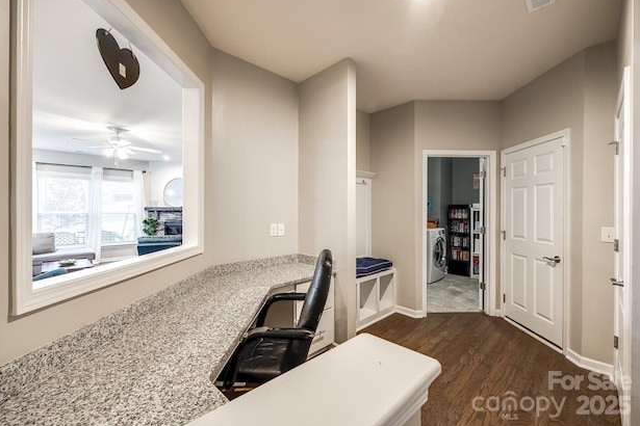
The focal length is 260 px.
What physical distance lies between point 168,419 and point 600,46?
353 cm

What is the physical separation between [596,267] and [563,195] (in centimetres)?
65

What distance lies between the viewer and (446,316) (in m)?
3.21

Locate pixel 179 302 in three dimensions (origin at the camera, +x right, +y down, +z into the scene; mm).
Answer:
(-819, 524, 1546)

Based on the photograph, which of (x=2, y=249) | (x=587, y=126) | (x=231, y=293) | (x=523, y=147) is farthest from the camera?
(x=523, y=147)

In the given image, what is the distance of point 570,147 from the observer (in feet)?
7.52

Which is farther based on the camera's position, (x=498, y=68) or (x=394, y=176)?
(x=394, y=176)

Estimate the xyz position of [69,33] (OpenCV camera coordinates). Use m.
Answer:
(-1.80, -1.29, 1.89)

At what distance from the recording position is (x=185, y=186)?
6.42 ft

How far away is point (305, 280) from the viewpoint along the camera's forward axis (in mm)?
2144

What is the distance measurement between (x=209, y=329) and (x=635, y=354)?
1.91m

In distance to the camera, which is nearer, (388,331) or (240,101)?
(240,101)

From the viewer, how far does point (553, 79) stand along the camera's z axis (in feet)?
8.02

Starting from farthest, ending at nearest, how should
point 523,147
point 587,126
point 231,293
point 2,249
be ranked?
point 523,147, point 587,126, point 231,293, point 2,249

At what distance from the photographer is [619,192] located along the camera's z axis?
1734mm

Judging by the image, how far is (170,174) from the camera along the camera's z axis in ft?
22.9

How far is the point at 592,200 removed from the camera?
6.98 feet

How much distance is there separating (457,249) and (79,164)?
8.32 metres

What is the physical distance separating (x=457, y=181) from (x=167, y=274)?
571 cm

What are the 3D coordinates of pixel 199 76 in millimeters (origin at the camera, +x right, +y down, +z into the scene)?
(-890, -1010, 1936)

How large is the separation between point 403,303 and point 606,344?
1.76 m

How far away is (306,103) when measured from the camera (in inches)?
106
